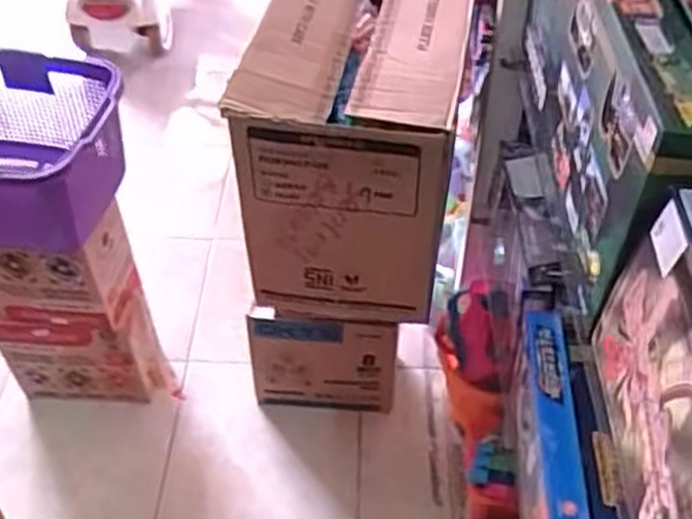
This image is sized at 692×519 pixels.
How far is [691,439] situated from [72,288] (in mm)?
1130

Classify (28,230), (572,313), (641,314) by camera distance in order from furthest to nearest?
(28,230) > (572,313) > (641,314)

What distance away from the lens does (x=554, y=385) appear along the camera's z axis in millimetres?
888

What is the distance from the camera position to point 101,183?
136.7 centimetres

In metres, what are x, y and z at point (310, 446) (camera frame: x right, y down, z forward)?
(-0.073, 0.387, 1.644)

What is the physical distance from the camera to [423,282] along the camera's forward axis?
3.606 feet

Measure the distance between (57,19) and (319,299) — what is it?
171.5cm

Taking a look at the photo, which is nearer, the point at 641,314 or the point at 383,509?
the point at 641,314

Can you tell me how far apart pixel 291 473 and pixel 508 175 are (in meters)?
0.766

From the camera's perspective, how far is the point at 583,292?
2.534ft

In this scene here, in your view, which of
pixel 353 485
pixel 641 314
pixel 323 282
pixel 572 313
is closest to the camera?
pixel 641 314

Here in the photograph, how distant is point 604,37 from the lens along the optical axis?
730 mm

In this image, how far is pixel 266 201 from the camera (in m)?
1.035

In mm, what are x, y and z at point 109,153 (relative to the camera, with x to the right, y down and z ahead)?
(-407, -182, 1357)

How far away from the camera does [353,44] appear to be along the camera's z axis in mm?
1102

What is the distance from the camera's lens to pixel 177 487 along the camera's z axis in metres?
1.544

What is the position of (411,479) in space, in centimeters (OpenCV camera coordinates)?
(12.9, 43.1, 155.6)

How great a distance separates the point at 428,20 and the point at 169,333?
3.310 ft

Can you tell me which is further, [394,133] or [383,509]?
[383,509]

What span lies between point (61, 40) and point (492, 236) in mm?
1721

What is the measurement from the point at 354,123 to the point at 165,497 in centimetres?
93.8

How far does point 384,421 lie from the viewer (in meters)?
1.766

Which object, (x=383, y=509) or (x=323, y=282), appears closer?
(x=323, y=282)
